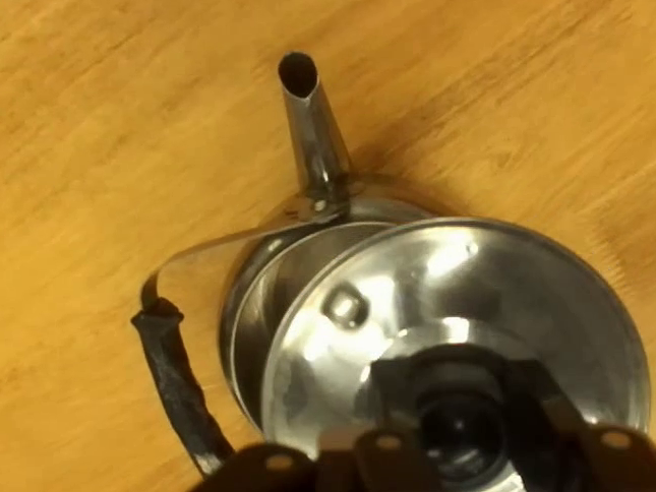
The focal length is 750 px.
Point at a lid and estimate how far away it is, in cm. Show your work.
Location: (451, 280)
Opposite edges: (272, 344), (628, 316)
Apparent size = sqrt((628 - 272)**2 + (344 - 316)**2) = 357 px
True size ~ 8.7 cm
Depth = focal length * true size / apparent size = 750 * 8.7 / 357 = 18.3 cm
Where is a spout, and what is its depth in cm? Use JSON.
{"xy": [329, 191], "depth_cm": 25.8}
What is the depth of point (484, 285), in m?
0.178
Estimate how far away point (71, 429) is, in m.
0.350
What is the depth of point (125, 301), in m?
0.329
